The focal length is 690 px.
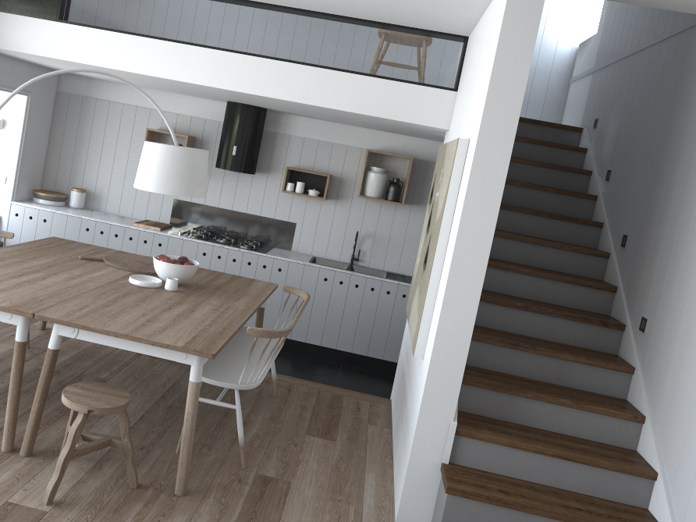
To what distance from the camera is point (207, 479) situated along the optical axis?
369cm

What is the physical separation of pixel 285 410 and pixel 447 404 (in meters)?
1.62

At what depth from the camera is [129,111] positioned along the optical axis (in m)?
7.13

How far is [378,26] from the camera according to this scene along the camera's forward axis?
5133 mm

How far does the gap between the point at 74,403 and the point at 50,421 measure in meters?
0.91

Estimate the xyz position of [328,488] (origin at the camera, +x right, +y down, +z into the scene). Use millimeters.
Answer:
(-106, 1250, 3897)

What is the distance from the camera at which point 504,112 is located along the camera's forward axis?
338cm

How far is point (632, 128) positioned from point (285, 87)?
8.16ft

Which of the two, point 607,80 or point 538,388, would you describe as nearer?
point 538,388

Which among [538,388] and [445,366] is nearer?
[445,366]

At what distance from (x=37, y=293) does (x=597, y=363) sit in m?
3.17

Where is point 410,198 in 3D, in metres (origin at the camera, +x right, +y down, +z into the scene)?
(0.63, -0.64, 7.11)

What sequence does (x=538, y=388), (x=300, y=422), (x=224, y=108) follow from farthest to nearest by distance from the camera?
1. (x=224, y=108)
2. (x=300, y=422)
3. (x=538, y=388)

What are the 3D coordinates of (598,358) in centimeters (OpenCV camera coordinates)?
(144, 55, 413)

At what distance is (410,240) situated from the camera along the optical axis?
7.16 meters

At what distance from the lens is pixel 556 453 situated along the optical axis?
11.8 ft

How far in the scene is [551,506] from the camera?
339 centimetres

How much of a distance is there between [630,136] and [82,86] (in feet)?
17.7

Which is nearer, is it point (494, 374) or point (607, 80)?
point (494, 374)

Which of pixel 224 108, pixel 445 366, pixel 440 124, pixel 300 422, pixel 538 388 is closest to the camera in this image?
pixel 445 366

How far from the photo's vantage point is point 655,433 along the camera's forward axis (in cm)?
373

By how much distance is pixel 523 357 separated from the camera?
4116mm

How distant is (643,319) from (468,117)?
1.53m
